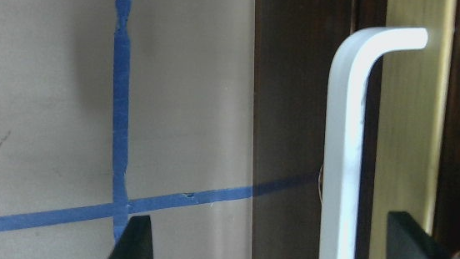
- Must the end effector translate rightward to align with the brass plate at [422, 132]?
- yes
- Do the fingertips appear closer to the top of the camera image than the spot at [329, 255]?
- yes
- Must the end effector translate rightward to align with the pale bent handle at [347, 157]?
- yes
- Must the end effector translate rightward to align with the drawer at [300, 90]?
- yes
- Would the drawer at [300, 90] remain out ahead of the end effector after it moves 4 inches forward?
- no
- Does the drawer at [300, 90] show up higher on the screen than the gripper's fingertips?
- yes
